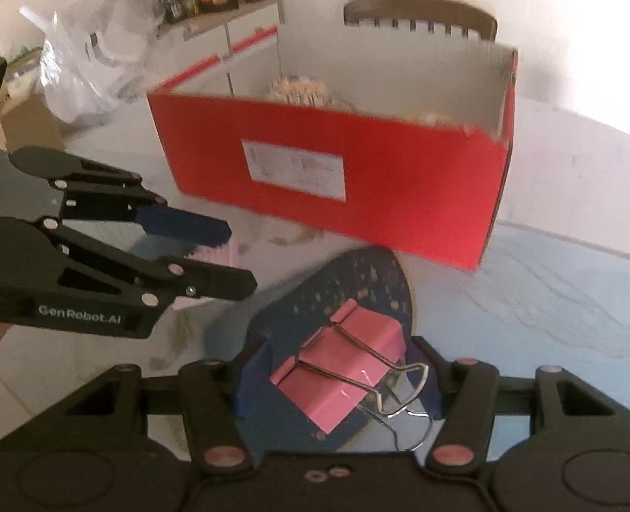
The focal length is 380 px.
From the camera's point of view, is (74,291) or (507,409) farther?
(74,291)

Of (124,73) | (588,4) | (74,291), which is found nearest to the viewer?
(74,291)

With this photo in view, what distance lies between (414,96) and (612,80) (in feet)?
3.051

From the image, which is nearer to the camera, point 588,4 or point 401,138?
point 401,138

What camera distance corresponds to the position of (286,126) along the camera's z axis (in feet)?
0.790

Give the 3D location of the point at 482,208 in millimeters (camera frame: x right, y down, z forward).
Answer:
(100, -28, 216)

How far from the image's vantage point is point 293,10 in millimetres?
1115

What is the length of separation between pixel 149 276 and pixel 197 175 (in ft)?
0.656

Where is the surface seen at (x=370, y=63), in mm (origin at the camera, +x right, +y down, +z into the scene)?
(59, -214, 389)

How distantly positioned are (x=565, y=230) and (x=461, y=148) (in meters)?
0.160

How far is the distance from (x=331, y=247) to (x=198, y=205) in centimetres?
13.8

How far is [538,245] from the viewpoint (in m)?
0.269

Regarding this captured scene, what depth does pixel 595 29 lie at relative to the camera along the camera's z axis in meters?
0.730

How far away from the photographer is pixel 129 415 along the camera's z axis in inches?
2.60

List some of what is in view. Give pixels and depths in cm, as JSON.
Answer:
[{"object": "pink binder clip", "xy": [344, 377], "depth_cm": 13.0}, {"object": "plastic bag", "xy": [84, 70], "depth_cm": 45.9}, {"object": "open-topped box", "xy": [349, 179], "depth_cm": 25.1}, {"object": "table", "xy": [583, 315], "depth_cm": 22.0}]

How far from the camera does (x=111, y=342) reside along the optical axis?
0.248 m

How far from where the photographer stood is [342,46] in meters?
0.388

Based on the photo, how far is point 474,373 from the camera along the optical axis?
0.281 feet
